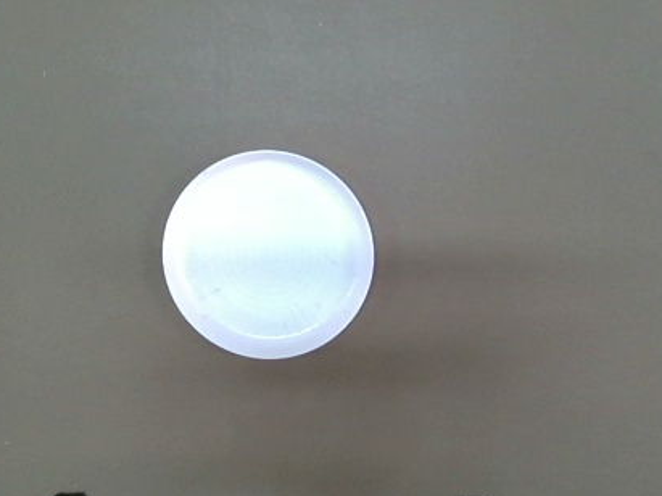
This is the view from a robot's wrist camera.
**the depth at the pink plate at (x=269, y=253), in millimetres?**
554 mm

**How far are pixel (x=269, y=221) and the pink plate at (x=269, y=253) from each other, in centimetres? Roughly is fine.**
3 cm

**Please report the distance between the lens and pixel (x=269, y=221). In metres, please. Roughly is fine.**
0.55 m

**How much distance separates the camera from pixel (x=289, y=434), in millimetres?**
583 mm

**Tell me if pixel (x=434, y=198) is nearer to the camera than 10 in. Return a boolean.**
False

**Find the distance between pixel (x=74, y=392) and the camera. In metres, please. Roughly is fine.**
0.58 m

